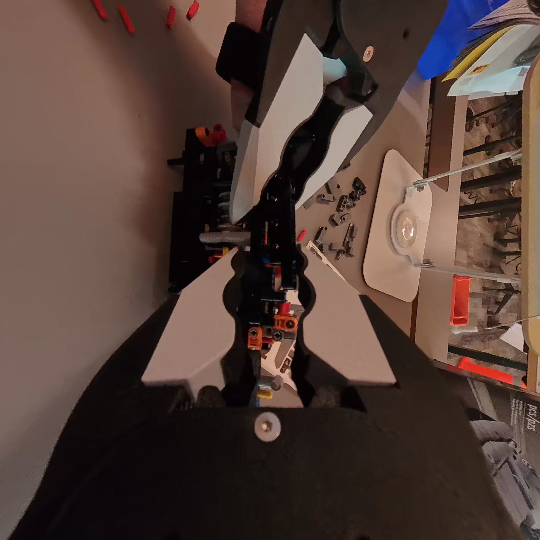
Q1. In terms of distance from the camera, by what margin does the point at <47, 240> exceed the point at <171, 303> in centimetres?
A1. 6.2 centimeters.

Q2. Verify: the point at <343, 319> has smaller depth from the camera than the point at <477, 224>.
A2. Yes.

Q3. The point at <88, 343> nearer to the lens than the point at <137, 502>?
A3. No.

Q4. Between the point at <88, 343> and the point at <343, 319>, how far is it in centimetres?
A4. 18.1 centimeters.

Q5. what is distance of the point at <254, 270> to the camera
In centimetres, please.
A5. 14.9 centimeters.

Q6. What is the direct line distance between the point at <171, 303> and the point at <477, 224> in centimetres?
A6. 369.5 centimeters.

